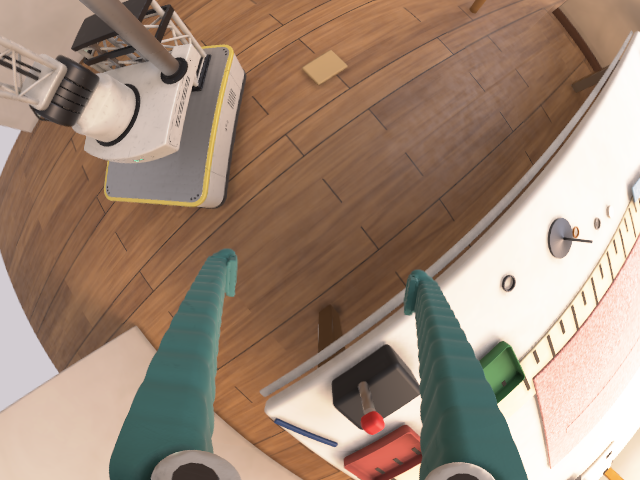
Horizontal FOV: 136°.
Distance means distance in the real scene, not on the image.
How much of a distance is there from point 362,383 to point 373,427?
0.318ft

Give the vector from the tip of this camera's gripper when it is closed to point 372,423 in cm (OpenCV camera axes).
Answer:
(6.1, 17.7, -3.0)

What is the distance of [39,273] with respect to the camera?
117.8 cm

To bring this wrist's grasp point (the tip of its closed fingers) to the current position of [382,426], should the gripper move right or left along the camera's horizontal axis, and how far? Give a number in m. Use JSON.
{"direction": "right", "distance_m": 0.075}

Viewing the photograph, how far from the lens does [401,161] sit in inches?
44.27

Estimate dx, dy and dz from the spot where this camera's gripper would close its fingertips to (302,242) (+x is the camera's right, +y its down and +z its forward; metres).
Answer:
(-0.077, -0.035, 0.855)

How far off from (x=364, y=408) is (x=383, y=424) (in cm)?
4.1

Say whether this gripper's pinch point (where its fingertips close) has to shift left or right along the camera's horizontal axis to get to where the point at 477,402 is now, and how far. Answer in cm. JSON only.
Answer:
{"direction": "right", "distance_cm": 5.1}

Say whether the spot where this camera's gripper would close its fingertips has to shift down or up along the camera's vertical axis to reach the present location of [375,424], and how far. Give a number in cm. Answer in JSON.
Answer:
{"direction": "down", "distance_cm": 17.8}

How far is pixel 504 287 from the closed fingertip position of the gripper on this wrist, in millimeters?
380

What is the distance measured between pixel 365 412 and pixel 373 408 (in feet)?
0.040

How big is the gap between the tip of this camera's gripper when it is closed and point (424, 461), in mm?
239

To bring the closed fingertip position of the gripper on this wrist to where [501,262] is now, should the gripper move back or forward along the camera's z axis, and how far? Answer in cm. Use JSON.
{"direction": "forward", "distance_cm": 13.4}

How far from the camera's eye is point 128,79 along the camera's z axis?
0.582 m

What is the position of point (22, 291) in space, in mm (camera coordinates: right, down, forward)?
(-2434, 421, 1193)

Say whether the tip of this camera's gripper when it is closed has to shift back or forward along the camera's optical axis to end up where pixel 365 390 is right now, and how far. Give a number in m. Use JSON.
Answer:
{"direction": "forward", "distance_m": 0.045}

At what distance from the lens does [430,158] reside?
1.122 m

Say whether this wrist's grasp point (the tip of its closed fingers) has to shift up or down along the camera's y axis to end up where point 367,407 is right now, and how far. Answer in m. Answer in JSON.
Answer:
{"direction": "down", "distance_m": 0.177}

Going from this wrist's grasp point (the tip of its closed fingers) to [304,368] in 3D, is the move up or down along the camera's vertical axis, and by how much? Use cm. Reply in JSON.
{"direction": "down", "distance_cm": 21.5}

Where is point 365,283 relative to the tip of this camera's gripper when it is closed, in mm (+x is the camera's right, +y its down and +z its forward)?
(199, 147, 869)
